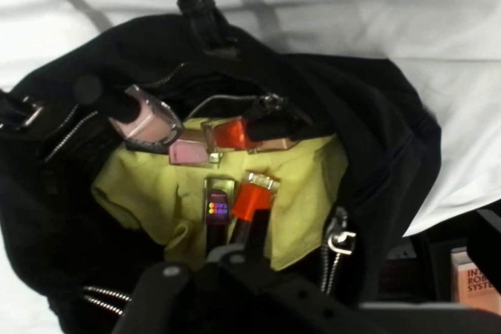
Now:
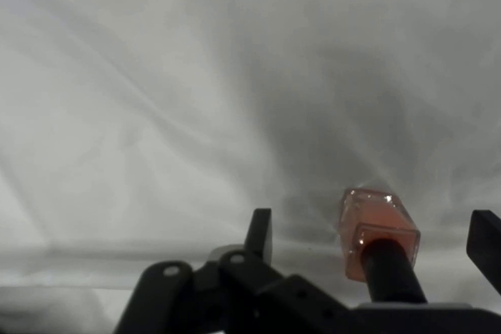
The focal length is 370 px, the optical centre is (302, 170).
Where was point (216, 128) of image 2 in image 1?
out of view
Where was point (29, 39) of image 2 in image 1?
out of view
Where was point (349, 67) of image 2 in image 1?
out of view
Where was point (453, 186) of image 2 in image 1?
out of view
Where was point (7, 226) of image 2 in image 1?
out of view
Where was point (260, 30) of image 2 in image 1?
out of view
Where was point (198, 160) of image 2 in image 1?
out of view
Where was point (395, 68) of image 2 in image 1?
out of view
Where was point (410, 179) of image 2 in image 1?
out of view
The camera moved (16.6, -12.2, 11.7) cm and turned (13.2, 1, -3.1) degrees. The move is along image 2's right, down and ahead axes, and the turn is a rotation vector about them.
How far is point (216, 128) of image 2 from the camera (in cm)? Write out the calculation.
Match in image 1: out of view, so can't triangulate
Depth by eye ≈ 18.0 cm
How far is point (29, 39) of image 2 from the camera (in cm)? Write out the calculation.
Match in image 1: out of view, so can't triangulate
Depth by eye ≈ 17.0 cm
